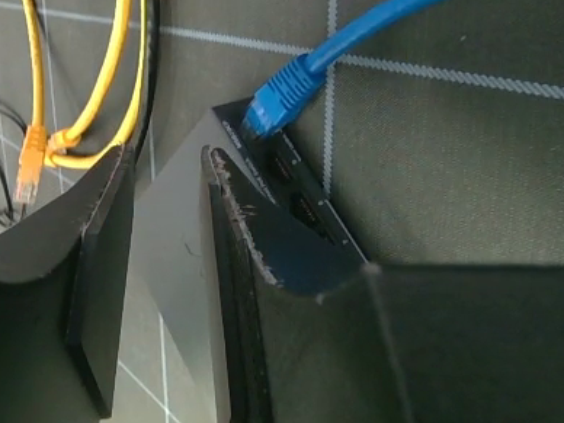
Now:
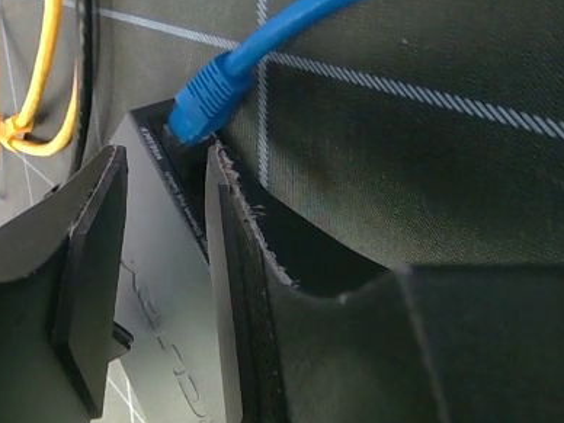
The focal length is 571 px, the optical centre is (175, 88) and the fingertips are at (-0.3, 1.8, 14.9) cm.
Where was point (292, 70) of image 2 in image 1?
[359, 68]
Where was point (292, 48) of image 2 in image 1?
[361, 50]
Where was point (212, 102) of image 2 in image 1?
[292, 95]
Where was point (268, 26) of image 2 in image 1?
[346, 30]
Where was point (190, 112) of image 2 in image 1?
[269, 105]
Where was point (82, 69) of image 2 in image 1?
[147, 81]
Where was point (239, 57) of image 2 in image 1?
[315, 58]
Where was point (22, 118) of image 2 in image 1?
[74, 130]
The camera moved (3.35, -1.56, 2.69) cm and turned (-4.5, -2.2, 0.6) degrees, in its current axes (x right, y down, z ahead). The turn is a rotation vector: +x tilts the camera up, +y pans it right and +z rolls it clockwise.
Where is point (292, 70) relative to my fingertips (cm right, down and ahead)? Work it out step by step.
Match in image 1: (359, 68)
Lens distortion: small
Without the rotation = (359, 68) rotated by (4.5, 2.2, -0.6) degrees = (384, 20)
Disparity in x = 384 - 292 = 92 px
Pixels from centre = 384 - 175 = 209 px
Depth = (focal length × move right - pixels from centre × move ahead) / disparity = (571 × 3.35 - 209 × 2.69) / 92 = (1912.85 - 562.21) / 92 = 1350.64 / 92 = 14.7 cm
Right of the camera = (x - centre x) × depth / focal length = (292 - 175) × 14.7 / 571 = 3.0 cm
Down from the camera = (y - centre y) × depth / focal length = (70 - 88) × 14.7 / 571 = -0.5 cm
From the fingertips = (right, down, depth) - fingertips = (3.0, -0.5, 14.7) - (-0.3, 1.8, 14.9) = (3.3, -2.3, -0.2) cm
If I closed now, would that point be between the fingertips? no
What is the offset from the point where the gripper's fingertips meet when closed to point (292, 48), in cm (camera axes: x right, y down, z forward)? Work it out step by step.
Match in image 1: (361, 50)
Lens distortion: small
Without the rotation = (361, 50) rotated by (4.5, 2.2, -0.6) degrees = (387, 2)
Disparity in x = 387 - 292 = 95 px
Pixels from centre = 387 - 175 = 212 px
Depth = (focal length × move right - pixels from centre × move ahead) / disparity = (571 × 3.35 - 212 × 2.69) / 95 = (1912.85 - 570.28) / 95 = 1342.57 / 95 = 14.1 cm
Right of the camera = (x - centre x) × depth / focal length = (292 - 175) × 14.1 / 571 = 2.9 cm
Down from the camera = (y - centre y) × depth / focal length = (48 - 88) × 14.1 / 571 = -1.0 cm
From the fingertips = (right, down, depth) - fingertips = (2.9, -1.0, 14.1) - (-0.3, 1.8, 14.9) = (3.2, -2.8, -0.8) cm
If I closed now, would that point be between the fingertips? no
